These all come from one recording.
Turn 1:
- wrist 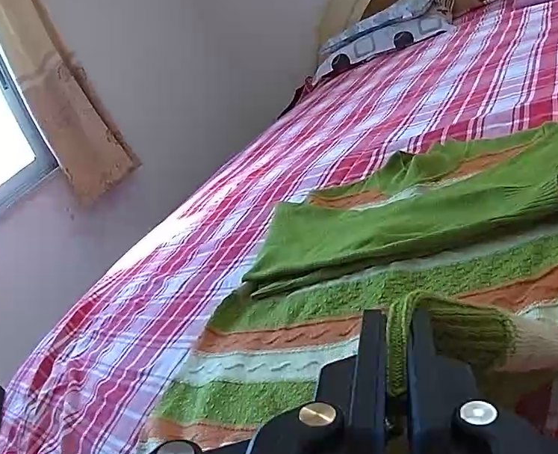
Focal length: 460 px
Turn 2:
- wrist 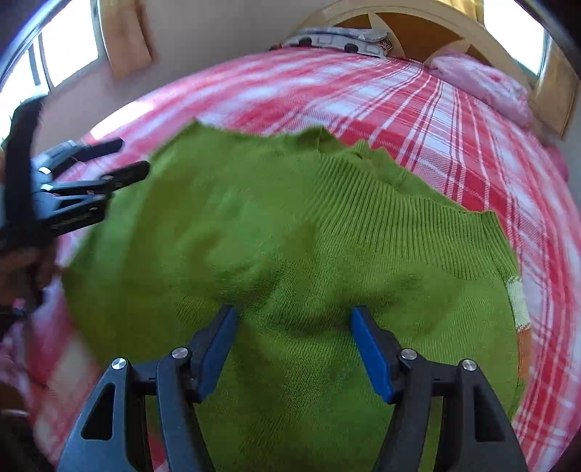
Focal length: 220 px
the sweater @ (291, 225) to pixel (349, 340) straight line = 0.08 m
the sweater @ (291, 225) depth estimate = 0.15 m
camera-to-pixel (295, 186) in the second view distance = 0.17 m
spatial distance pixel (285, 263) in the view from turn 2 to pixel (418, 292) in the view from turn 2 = 0.09 m
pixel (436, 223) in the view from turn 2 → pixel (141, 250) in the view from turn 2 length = 0.23 m
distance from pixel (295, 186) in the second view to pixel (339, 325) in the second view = 0.11 m
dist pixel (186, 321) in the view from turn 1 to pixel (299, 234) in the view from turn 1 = 0.19 m
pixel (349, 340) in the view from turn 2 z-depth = 0.11 m
